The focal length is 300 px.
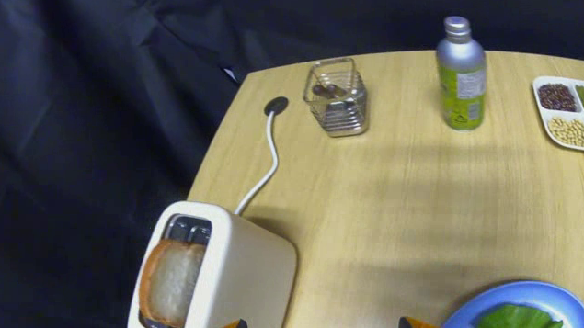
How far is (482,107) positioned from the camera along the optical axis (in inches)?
14.03

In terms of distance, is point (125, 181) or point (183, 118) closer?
point (125, 181)

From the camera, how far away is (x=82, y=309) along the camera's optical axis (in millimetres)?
552

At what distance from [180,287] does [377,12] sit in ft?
2.224

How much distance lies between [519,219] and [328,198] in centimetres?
27.6

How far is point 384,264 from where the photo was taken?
1.153ft

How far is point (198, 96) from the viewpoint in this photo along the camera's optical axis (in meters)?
0.960

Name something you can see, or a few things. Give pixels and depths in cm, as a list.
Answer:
- bread slice (172,282): 26.9 cm
- toaster (211,284): 25.9 cm
- table (405,220): 37.3 cm
- blue plate (522,296): 22.7 cm

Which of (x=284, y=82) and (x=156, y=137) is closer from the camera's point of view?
(x=284, y=82)

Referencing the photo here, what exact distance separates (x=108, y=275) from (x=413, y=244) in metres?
0.763

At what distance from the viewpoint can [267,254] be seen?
333 millimetres

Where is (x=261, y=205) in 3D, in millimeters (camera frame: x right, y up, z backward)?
(-52, -79, -505)

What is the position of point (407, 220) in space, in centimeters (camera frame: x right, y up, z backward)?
(15.3, -8.4, -37.1)

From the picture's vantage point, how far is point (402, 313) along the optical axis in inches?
11.89

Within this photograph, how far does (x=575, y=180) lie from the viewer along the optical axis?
272 mm

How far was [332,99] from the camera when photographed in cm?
42.4

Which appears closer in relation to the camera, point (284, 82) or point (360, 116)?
point (360, 116)

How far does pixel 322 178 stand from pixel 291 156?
3.45 inches
